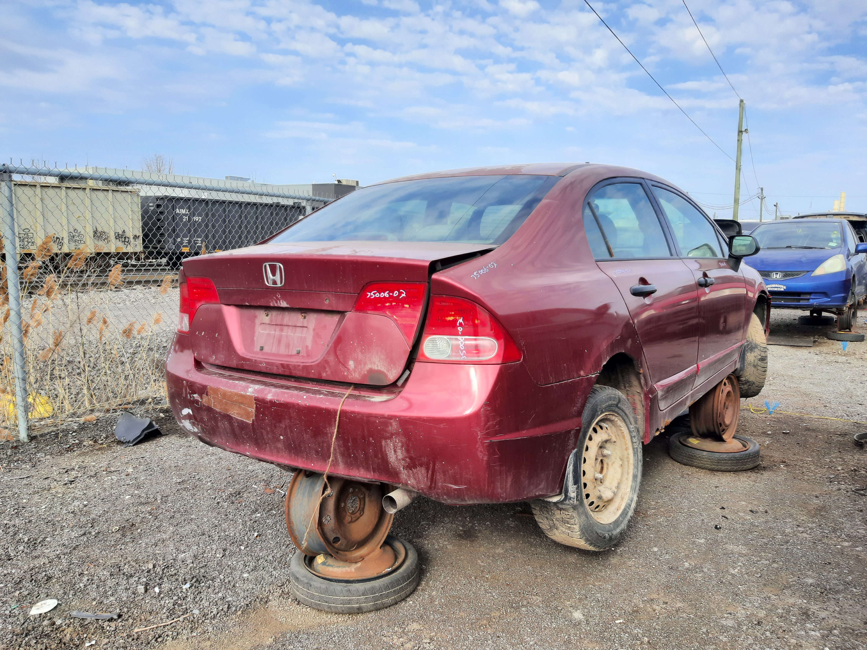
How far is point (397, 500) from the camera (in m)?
2.021
